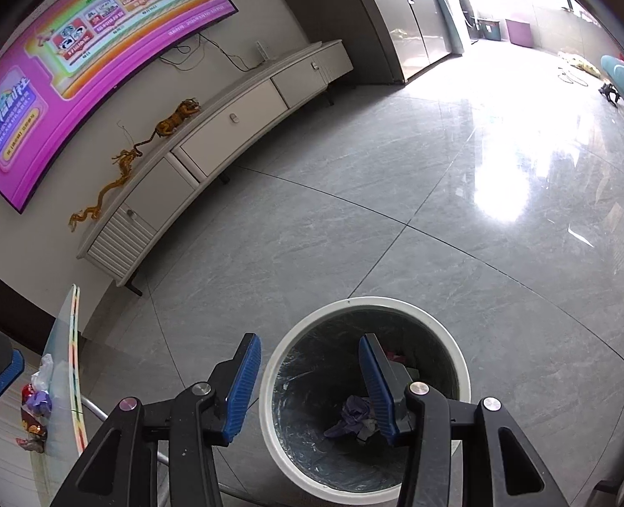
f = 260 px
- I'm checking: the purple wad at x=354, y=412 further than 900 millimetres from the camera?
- no
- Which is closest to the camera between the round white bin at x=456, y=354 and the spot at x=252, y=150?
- the round white bin at x=456, y=354
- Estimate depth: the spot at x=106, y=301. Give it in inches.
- 46 inches
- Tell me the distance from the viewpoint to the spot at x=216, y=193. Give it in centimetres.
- 128 centimetres
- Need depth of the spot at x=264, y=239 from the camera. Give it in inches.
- 35 inches
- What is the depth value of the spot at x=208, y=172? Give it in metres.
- 1.10 metres
